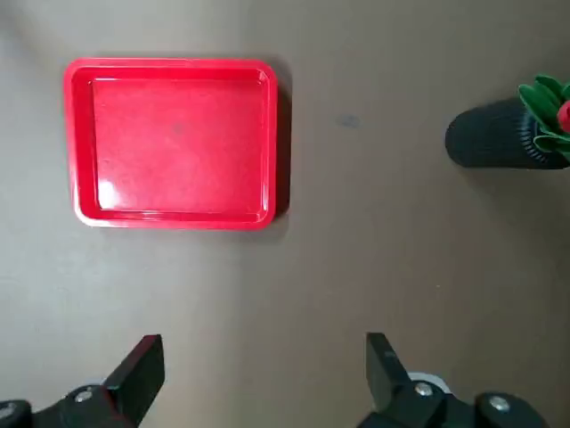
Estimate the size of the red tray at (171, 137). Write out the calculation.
True size ≈ 33.0 cm
Edges: (68, 144), (275, 144)
Size in pixels = 275 − 68 = 207 px
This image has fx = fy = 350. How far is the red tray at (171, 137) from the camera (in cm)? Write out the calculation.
Distance = focal length × true size ÷ size in pixels = 350 × 33.0 ÷ 207 = 55.8 cm
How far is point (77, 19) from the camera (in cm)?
54.3
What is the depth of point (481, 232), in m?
0.59
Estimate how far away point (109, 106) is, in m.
0.56
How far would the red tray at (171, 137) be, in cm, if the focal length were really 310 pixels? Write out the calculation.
Distance = focal length × true size ÷ size in pixels = 310 × 33.0 ÷ 207 = 49.4 cm
